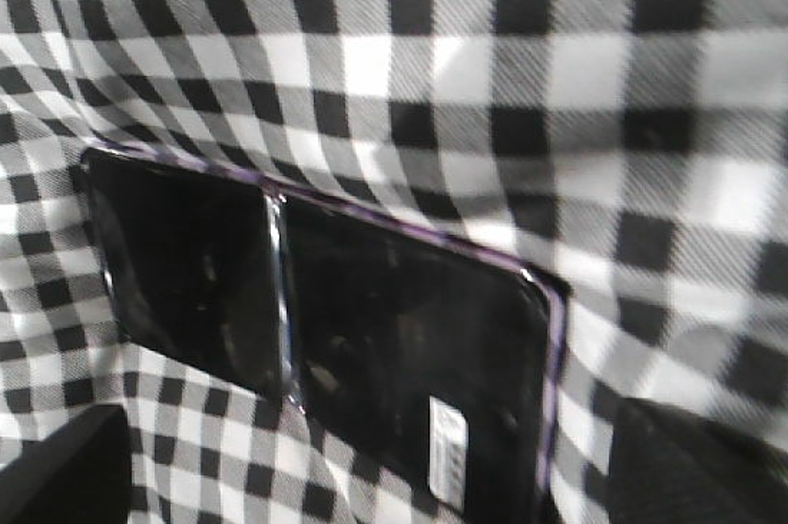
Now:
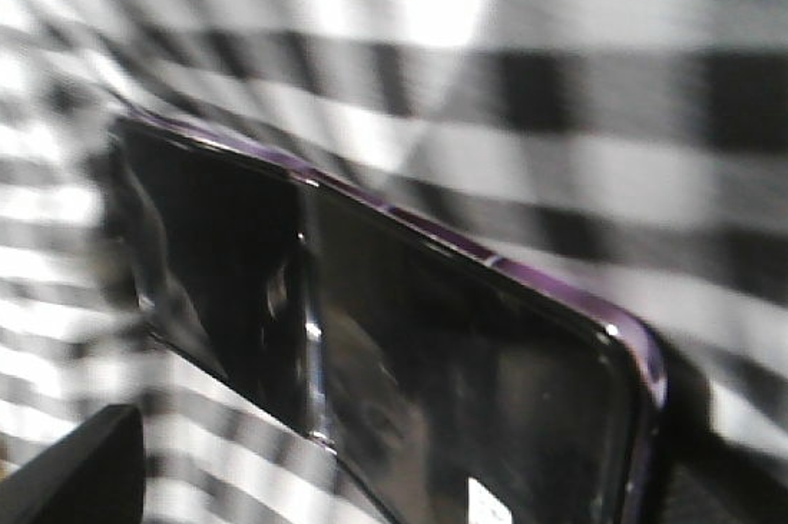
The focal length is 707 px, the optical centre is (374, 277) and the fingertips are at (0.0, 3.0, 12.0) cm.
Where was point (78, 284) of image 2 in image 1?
[8, 290]
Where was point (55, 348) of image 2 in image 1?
out of view
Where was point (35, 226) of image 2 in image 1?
out of view
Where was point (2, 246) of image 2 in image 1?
out of view
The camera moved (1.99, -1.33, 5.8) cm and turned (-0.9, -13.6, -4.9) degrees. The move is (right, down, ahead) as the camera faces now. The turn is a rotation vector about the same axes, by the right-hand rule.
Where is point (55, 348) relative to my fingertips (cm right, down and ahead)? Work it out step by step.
Same point in image 1: out of view, so can't triangulate
Depth: about 22.1 cm
Right of the camera = (x - centre x) * depth / focal length = (55 - 374) * 22.1 / 707 = -10.0 cm
Down from the camera = (y - centre y) * depth / focal length = (348 - 277) * 22.1 / 707 = 2.2 cm
Offset = (right, down, depth) - fingertips = (-10.0, 2.2, 22.1) - (0.0, 3.0, 12.0) = (-10.0, -0.8, 10.1) cm
Between the fingers? no
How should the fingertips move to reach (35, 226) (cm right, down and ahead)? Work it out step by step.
Same point in image 1: out of view, so can't triangulate
Depth: about 20.7 cm
Right of the camera = (x - centre x) * depth / focal length = (35 - 374) * 20.7 / 707 = -9.9 cm
Down from the camera = (y - centre y) * depth / focal length = (226 - 277) * 20.7 / 707 = -1.5 cm
Offset = (right, down, depth) - fingertips = (-9.9, -1.5, 20.7) - (0.0, 3.0, 12.0) = (-9.9, -4.5, 8.7) cm
Between the fingers? no
